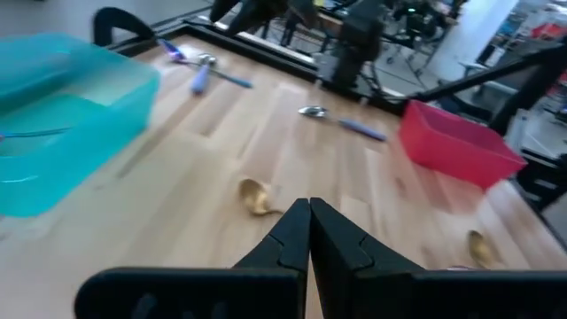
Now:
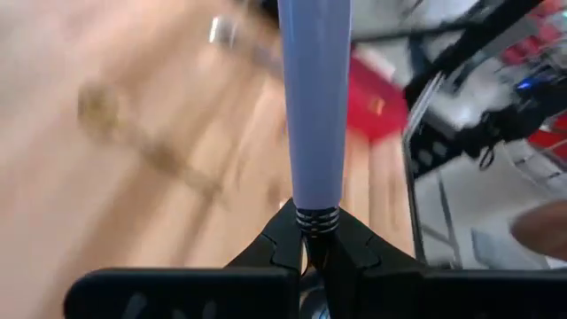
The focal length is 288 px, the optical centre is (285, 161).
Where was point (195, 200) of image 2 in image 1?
hidden
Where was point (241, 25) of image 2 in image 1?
[322, 104]
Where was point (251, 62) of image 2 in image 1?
[345, 133]
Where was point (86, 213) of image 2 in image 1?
hidden
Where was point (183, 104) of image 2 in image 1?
[311, 179]
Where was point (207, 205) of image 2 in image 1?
hidden
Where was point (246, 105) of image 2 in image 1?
[360, 171]
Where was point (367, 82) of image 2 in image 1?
[453, 132]
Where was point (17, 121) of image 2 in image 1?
[194, 217]
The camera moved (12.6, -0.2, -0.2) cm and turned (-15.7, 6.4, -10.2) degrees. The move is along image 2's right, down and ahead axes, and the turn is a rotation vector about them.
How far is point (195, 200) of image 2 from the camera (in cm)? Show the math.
Match in image 1: hidden, so can't triangulate
Depth ≈ 30.0 cm
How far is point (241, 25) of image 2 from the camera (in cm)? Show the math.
Match in image 1: (322, 104)
Lens distortion: small
Without the rotation = (322, 104) rotated by (15.7, -6.4, 10.2) degrees = (309, 22)
Shift in x = 309 - 241 = 68 px
Pixels from centre = 309 - 285 = 24 px
Depth = (focal length · move right - pixels from centre · move ahead) / shift = (288 · 12.6 - 24 · (-0.2)) / 68 = (3628.8 - (-4.8)) / 68 = 3633.6 / 68 = 53.4 cm
